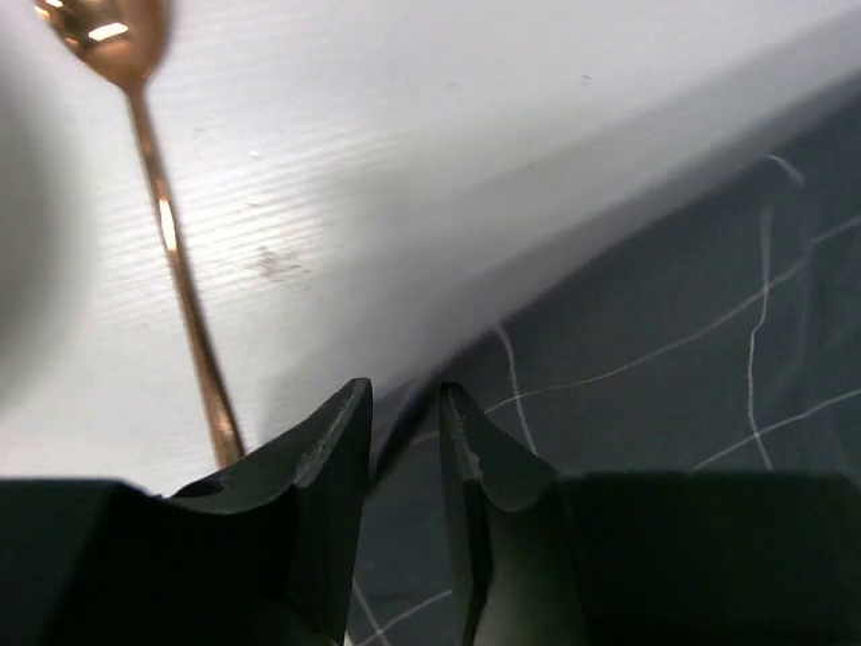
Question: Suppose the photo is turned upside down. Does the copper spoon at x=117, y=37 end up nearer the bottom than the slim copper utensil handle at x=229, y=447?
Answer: yes

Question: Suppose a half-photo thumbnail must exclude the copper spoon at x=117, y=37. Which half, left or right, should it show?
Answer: right

